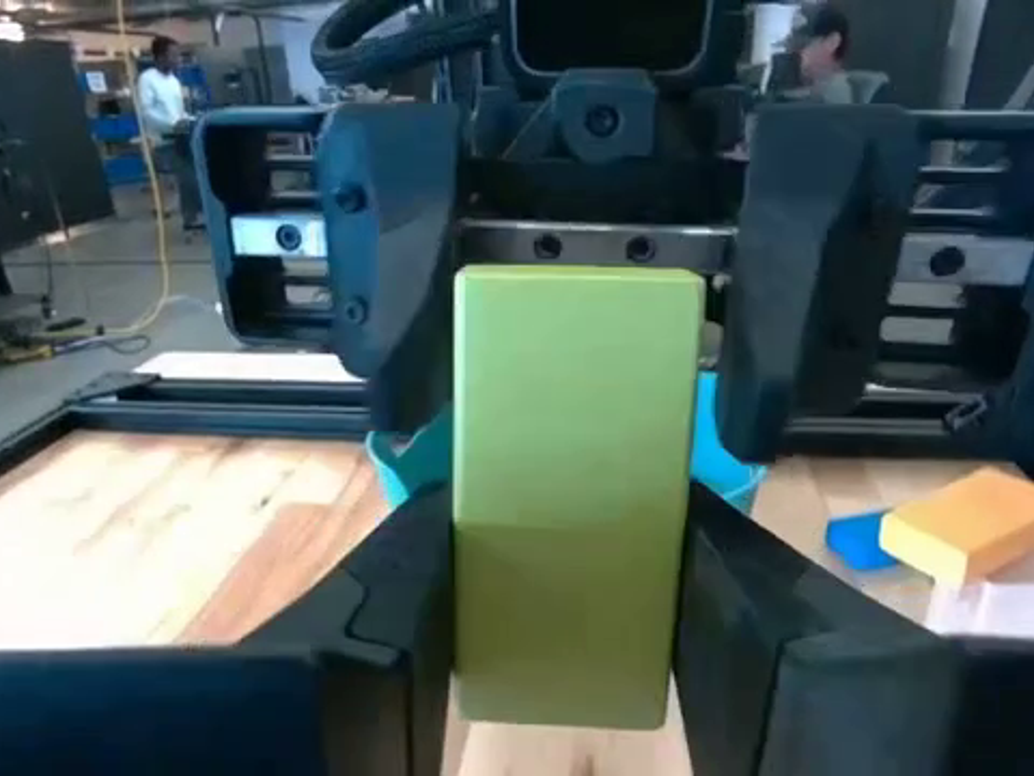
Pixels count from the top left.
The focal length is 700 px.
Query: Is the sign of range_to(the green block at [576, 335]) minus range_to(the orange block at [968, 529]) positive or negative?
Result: Negative
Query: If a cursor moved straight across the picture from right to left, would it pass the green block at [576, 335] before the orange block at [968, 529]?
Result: No
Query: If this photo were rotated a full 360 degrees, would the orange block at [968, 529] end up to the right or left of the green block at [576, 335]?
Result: Right
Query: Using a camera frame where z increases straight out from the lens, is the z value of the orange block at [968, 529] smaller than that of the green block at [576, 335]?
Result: No
